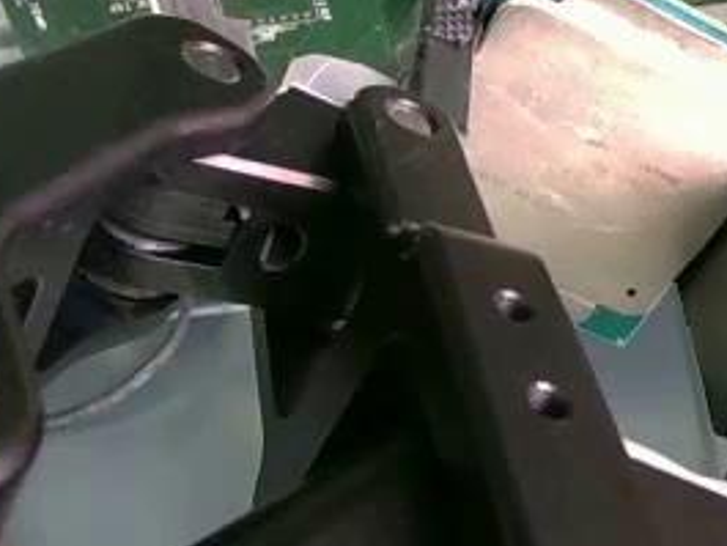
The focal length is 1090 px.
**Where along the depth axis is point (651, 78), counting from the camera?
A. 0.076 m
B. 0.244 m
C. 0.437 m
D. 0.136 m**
D

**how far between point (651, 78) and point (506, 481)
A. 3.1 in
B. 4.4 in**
A

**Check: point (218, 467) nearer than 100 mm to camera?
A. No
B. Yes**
A

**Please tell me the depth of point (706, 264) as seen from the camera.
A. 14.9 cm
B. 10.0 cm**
A

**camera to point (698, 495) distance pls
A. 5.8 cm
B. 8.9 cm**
B

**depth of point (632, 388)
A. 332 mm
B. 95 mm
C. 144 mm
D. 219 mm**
D

